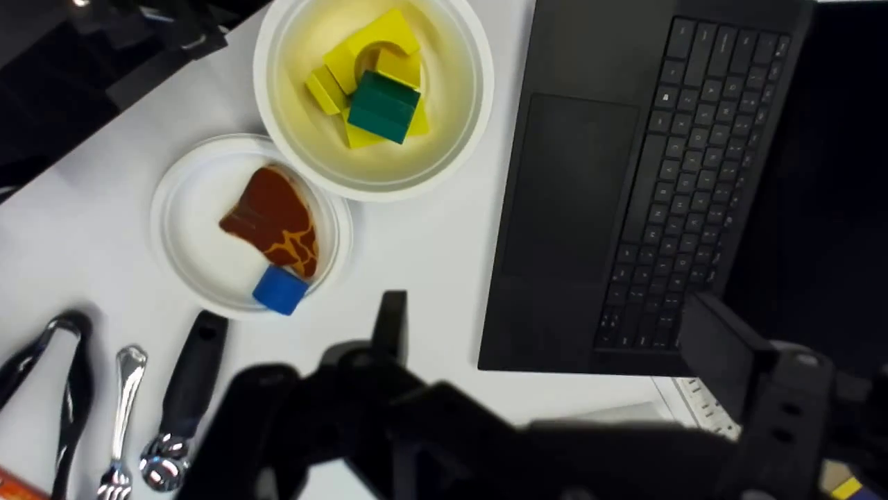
In reality, the green block @ column 384, row 106 is 42 millimetres wide.
The camera is separated from the bowl @ column 449, row 105 by 378 millimetres.
